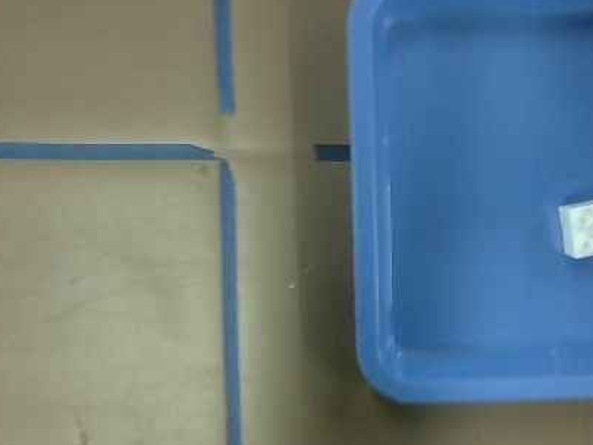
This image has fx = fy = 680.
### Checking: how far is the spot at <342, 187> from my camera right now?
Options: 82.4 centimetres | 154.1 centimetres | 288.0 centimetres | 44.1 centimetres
44.1 centimetres

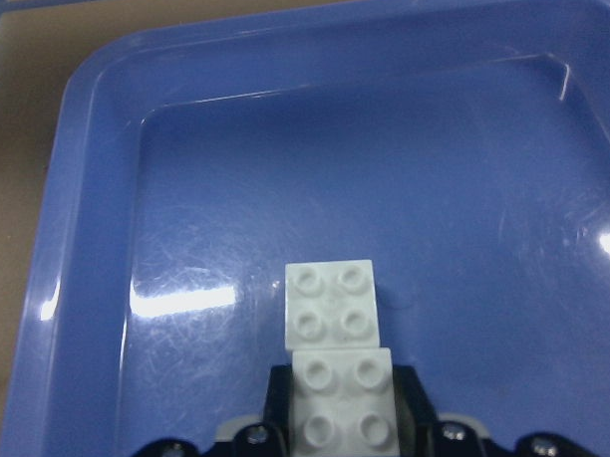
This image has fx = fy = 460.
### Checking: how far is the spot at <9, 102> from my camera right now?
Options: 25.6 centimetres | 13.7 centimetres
25.6 centimetres

